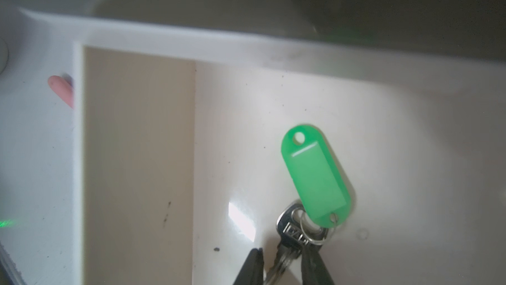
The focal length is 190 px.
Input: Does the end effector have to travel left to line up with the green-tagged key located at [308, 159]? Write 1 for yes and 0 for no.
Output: 0
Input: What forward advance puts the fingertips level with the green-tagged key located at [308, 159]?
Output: Approx. 1.6 cm.
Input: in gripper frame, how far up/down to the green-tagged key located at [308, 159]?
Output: Up by 4.1 cm.
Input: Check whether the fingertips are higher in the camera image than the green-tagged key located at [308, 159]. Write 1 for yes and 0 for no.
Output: 0.
